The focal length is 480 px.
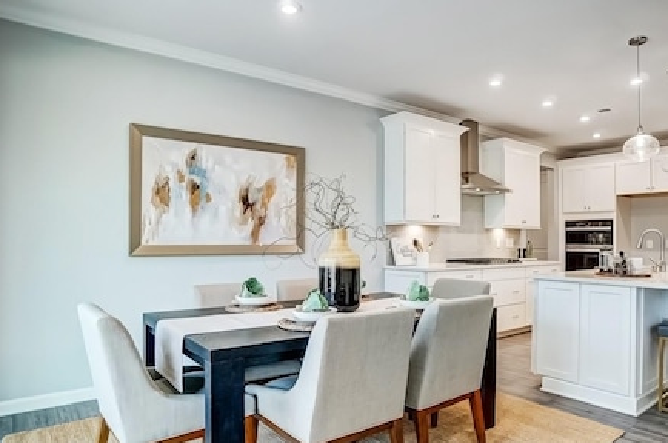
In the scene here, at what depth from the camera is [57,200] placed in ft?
10.9

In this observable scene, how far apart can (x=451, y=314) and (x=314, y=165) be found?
2.69 m

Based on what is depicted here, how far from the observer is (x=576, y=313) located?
334cm

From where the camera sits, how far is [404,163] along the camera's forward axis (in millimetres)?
4980

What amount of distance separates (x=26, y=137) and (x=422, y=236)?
3918 millimetres

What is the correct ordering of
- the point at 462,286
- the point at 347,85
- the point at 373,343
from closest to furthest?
the point at 373,343, the point at 462,286, the point at 347,85

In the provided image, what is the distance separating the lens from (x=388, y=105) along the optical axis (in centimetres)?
517

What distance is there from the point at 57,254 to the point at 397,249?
126 inches

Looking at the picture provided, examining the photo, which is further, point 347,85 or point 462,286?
point 347,85

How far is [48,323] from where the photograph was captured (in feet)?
10.7

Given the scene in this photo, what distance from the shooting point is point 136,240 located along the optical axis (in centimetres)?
358

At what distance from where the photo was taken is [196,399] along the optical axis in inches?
76.6

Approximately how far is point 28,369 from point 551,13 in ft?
13.6

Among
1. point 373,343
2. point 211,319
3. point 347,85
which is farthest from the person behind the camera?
point 347,85

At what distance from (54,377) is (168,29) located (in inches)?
99.6

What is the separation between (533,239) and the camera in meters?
7.18

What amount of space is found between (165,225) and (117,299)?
0.64 meters

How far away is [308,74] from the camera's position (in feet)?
14.3

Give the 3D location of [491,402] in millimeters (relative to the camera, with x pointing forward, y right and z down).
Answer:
(2834, 976, 1119)

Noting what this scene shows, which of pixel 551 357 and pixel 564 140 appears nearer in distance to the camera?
pixel 551 357

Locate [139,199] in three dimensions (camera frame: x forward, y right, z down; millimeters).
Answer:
(3601, -1432, -155)

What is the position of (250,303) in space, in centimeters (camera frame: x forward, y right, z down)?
(280, -49, 49)
